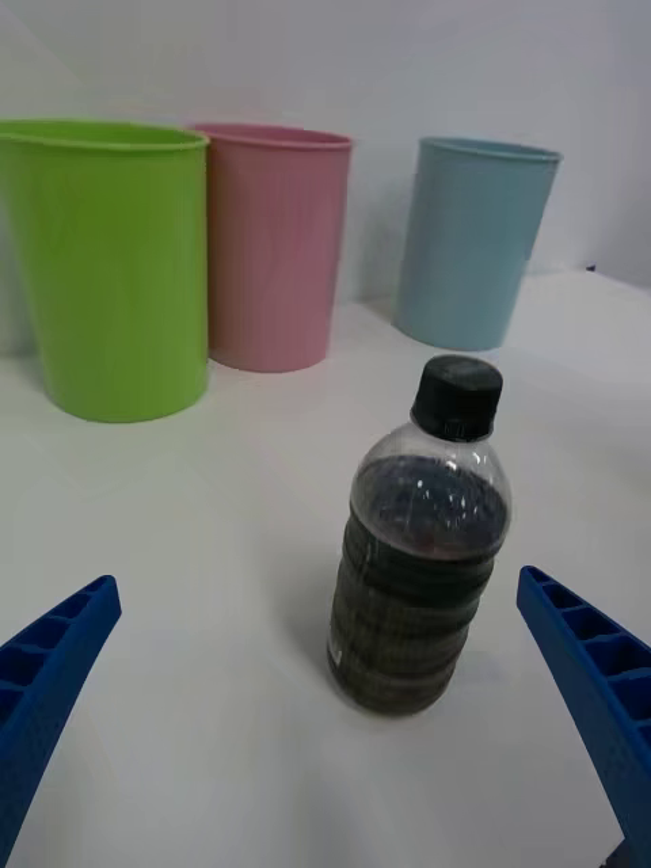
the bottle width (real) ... 6.4 cm.
